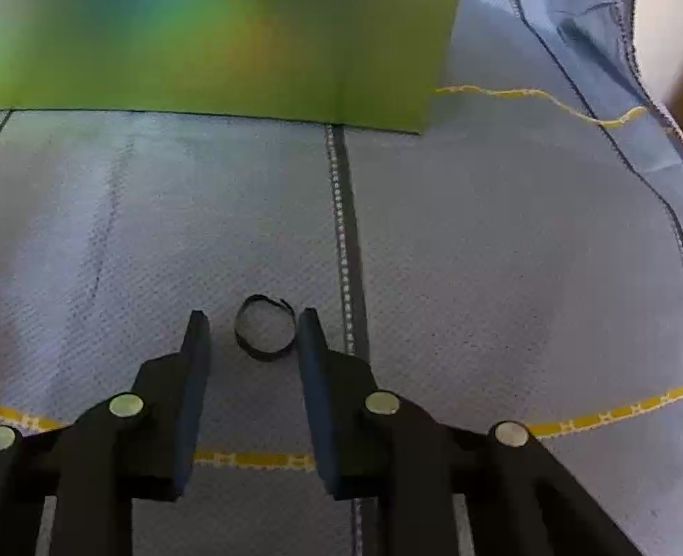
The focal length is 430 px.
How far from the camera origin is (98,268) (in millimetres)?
133

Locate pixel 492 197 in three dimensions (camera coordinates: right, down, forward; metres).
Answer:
(0.064, -0.031, 0.171)

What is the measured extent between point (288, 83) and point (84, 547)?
164mm

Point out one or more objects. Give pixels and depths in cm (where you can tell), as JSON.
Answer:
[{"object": "blue checked cloth", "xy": [506, 214], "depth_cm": 16.8}, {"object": "thin dark ring", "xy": [262, 327]}]

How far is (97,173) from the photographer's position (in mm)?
151

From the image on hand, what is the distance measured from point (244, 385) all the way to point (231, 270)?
1.57 inches

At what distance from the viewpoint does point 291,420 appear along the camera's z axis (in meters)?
0.12

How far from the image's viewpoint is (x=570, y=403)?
131 mm

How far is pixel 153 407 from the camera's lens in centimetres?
7.5

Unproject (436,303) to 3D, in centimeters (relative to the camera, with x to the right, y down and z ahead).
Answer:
(3.3, 0.9, 14.5)

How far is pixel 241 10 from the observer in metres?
0.13

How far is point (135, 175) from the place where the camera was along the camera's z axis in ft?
0.50

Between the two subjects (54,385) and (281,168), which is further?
(281,168)

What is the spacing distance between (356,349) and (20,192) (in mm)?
149

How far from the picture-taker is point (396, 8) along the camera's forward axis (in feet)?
0.42

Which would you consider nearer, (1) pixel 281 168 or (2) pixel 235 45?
(2) pixel 235 45

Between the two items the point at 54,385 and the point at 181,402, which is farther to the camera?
the point at 54,385

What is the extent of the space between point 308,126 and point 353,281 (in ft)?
0.25
